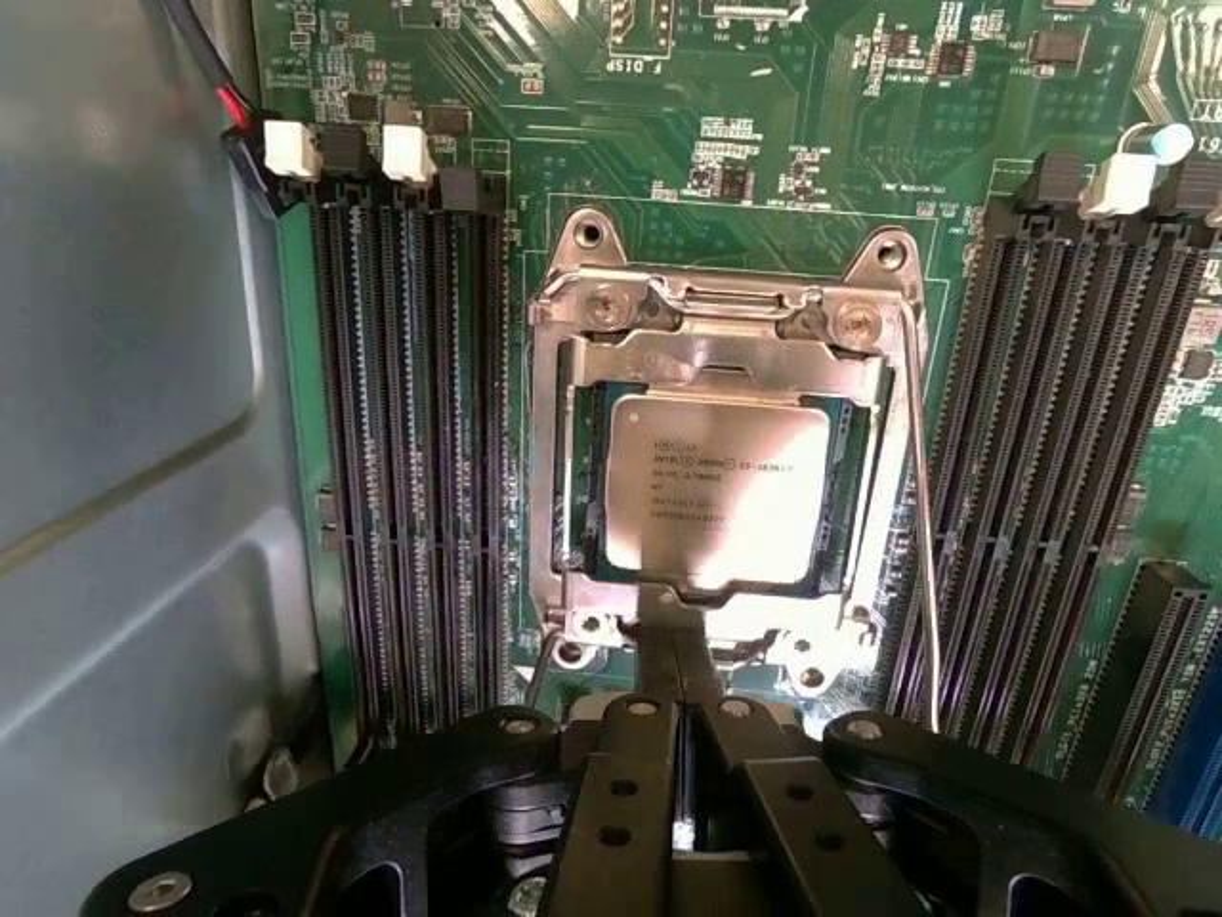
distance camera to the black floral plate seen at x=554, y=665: not in this picture
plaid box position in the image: not in view
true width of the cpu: 4.3 cm
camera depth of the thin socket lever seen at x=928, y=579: 15.8 cm
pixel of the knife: not visible
